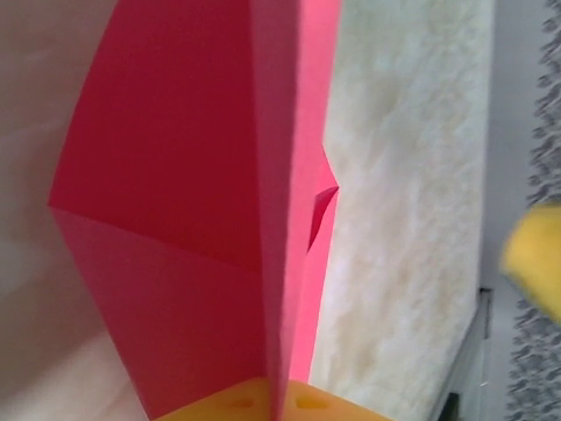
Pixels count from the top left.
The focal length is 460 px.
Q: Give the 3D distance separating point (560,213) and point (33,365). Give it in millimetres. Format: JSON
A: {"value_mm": 176}
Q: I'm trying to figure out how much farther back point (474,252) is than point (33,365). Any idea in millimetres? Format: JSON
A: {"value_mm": 420}
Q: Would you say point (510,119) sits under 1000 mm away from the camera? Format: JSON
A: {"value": true}
